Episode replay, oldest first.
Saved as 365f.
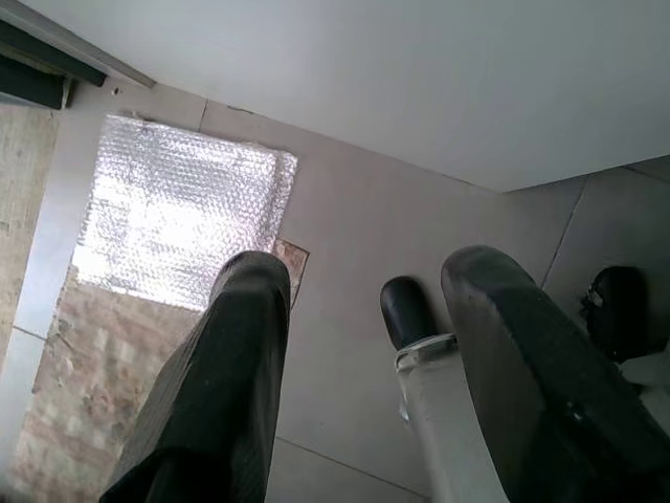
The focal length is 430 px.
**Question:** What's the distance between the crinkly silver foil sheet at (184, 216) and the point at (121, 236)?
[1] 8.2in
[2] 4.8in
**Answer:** 2

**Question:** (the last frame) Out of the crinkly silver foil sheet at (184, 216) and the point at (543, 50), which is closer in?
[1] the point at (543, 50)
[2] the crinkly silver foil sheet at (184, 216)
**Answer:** 1

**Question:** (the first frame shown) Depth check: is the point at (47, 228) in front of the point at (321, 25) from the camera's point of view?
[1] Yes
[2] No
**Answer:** 2

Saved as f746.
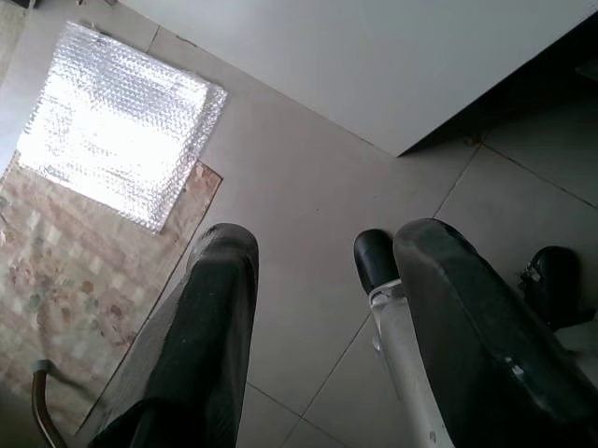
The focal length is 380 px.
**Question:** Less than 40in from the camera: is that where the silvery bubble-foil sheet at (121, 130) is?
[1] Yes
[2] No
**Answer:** 1

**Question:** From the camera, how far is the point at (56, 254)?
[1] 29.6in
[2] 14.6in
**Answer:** 1

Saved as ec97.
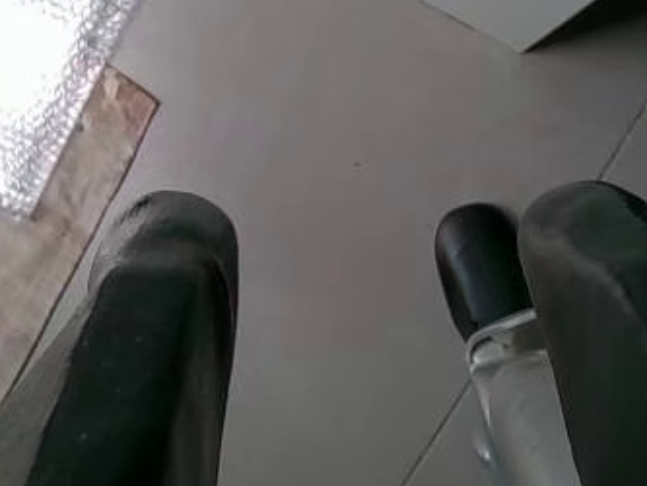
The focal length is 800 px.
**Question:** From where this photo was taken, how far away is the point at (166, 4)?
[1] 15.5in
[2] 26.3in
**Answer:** 2

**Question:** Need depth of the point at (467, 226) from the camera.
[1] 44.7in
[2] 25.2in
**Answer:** 2

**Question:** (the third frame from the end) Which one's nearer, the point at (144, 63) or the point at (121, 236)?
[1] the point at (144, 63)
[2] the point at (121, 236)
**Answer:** 1

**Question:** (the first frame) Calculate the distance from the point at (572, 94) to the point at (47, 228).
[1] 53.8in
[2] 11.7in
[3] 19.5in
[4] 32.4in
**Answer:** 4

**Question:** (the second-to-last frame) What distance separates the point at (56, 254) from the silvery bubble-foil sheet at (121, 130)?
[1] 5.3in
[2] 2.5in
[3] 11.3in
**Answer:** 3

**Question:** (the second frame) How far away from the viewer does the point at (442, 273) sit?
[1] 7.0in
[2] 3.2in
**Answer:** 2

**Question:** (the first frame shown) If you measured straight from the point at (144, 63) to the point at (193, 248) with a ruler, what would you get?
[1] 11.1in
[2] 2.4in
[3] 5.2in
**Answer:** 1

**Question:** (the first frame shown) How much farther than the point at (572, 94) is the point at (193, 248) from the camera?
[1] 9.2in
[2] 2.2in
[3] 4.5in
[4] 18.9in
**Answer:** 4

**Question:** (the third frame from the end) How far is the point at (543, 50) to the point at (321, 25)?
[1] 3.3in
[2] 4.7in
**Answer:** 2

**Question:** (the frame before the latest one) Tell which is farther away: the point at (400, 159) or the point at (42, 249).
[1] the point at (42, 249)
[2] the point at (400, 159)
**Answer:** 1

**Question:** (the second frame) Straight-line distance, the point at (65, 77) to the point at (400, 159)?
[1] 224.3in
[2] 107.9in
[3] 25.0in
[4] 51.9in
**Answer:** 3

